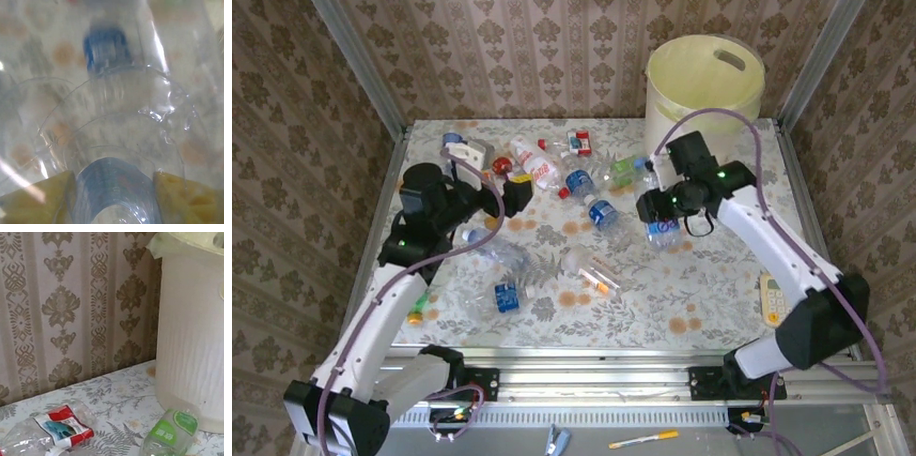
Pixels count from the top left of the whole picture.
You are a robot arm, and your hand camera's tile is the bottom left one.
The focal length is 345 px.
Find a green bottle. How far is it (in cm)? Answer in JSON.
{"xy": [168, 437], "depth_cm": 49.6}
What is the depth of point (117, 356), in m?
0.709
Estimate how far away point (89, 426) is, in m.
0.541
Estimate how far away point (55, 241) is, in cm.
50.6
